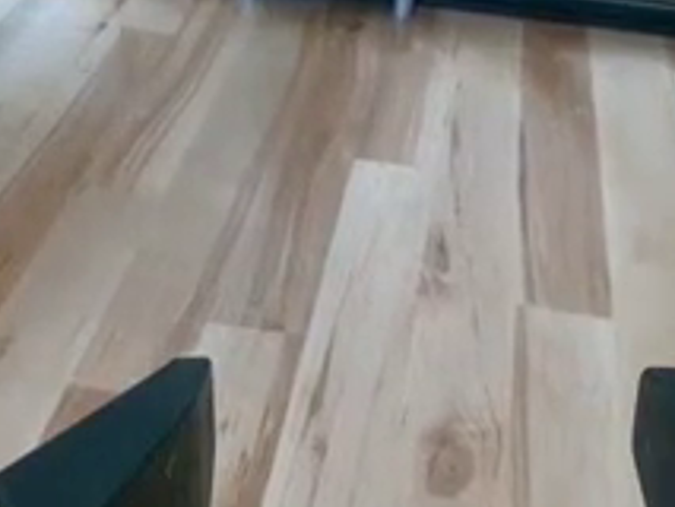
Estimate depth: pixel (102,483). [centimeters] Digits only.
7.7
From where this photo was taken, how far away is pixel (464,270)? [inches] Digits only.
19.2
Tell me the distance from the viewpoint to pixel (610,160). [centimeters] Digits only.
57.8
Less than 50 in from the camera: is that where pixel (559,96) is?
yes
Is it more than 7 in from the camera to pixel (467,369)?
yes
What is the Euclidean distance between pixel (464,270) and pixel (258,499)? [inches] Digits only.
6.6
